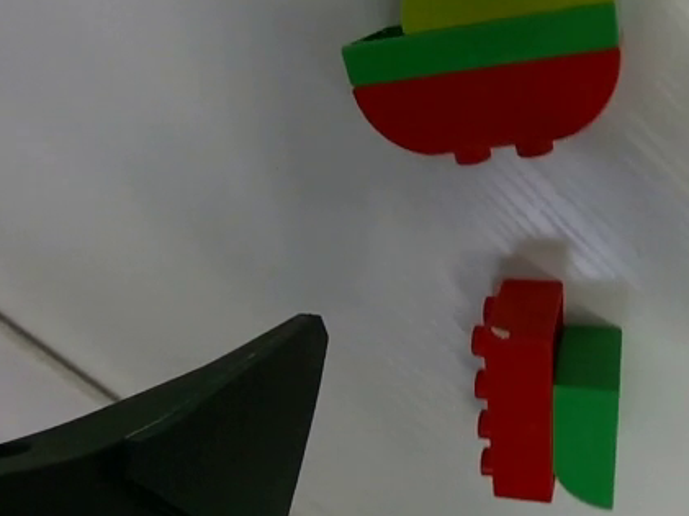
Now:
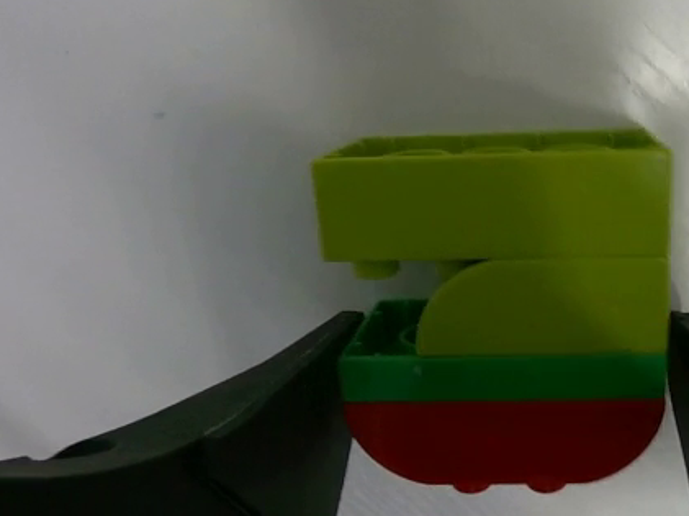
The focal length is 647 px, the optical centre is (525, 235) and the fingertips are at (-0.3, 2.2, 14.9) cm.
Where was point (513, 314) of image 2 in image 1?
out of view
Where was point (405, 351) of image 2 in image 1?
[395, 35]
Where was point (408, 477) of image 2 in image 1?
[413, 149]
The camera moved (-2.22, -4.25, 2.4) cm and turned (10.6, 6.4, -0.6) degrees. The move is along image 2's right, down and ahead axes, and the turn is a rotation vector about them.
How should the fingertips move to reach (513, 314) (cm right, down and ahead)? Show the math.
Same point in image 1: out of view, so can't triangulate
Depth ≈ 11.8 cm
Right of the camera = (x − centre x) × depth ÷ focal length = (513 − 525) × 11.8 ÷ 647 = -0.2 cm
Down from the camera = (y − centre y) × depth ÷ focal length = (314 − 235) × 11.8 ÷ 647 = 1.4 cm
From the fingertips = (right, down, depth) − fingertips = (-0.2, 1.4, 11.8) − (-0.3, 2.2, 14.9) = (0.1, -0.8, -3.1) cm
Would closing now pinch that exact spot? no
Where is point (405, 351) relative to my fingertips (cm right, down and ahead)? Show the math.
Same point in image 1: (395, 35)
Lens distortion: small
With the camera's turn undone = (395, 35) rotated by (-10.6, -6.4, 0.6) degrees = (326, 155)
Parallax in y = 155 − 351 = -196 px
Pixels from centre = 155 − 235 = -80 px
Depth = (focal length × move down − pixels from centre × move ahead) ÷ parallax = (647 × (-4.25) − (-80) × 2.4) ÷ (-196) = (-2749.75 − (-192)) ÷ (-196) = -2557.75 ÷ (-196) = 13.0 cm
Right of the camera = (x − centre x) × depth ÷ focal length = (405 − 525) × 13.0 ÷ 647 = -2.4 cm
Down from the camera = (y − centre y) × depth ÷ focal length = (351 − 235) × 13.0 ÷ 647 = 2.3 cm
From the fingertips = (right, down, depth) − fingertips = (-2.4, 2.3, 13.0) − (-0.3, 2.2, 14.9) = (-2.1, 0.1, -1.9) cm
Would closing now pinch that exact spot? maybe
